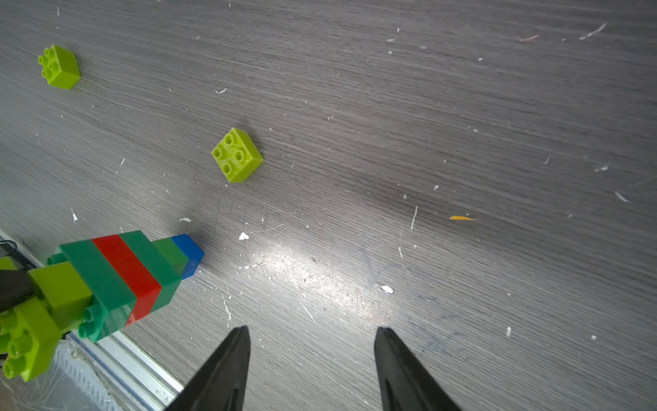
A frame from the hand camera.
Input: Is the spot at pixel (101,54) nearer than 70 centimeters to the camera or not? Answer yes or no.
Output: yes
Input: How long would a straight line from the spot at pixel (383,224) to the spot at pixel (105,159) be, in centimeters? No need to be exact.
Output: 35 centimeters or so.
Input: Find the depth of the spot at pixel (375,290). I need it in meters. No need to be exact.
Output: Depth: 0.19 meters.
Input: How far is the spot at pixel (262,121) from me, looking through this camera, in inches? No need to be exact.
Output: I'd estimate 8 inches.
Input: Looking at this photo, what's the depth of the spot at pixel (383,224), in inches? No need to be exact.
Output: It's about 7 inches away.
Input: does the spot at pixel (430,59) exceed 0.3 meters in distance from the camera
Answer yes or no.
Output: no
